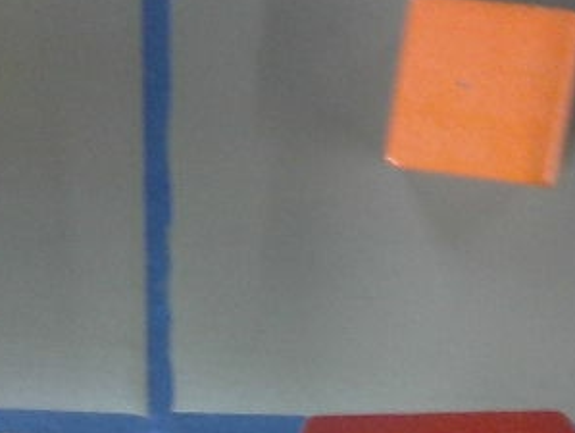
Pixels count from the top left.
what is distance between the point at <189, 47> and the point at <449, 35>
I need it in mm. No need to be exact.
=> 100
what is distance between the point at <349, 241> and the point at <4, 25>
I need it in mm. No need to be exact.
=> 139
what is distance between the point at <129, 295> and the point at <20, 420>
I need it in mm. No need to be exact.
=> 64
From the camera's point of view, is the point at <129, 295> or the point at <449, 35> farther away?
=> point at <129, 295>
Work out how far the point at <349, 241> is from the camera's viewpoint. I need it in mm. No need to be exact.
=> 312
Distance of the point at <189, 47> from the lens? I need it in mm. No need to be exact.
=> 316
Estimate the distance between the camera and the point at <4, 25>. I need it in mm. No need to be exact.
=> 326
